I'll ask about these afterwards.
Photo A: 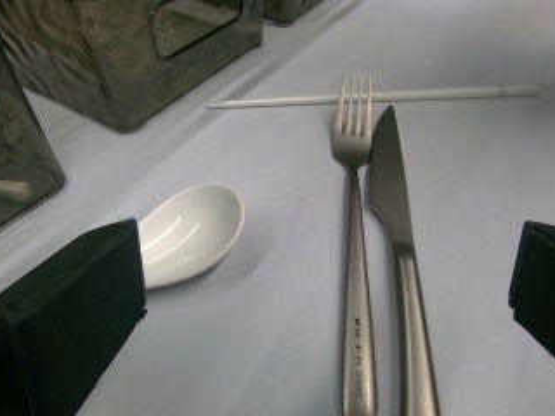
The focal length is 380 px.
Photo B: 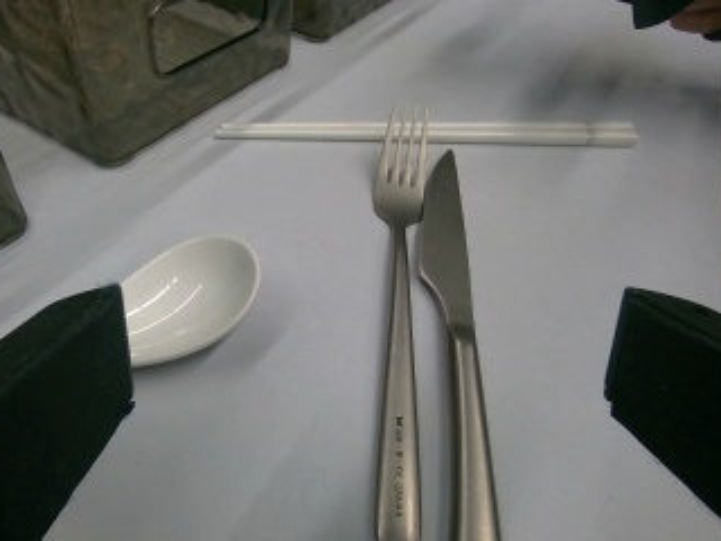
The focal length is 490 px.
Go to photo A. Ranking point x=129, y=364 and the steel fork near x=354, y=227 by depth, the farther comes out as the steel fork near x=354, y=227.
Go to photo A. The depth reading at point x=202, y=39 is 24.4 centimeters.
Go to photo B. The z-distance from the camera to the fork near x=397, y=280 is 19.6 centimeters.
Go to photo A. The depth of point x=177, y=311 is 15.7 centimeters.
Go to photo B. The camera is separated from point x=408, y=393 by 16.5 centimeters.
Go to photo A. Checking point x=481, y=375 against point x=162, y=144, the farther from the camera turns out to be point x=162, y=144.
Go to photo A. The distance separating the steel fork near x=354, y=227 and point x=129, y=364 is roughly 11.3 centimeters.
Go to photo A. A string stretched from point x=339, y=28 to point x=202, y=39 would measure 14.7 centimeters.
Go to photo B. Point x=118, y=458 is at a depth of 13.6 centimeters.
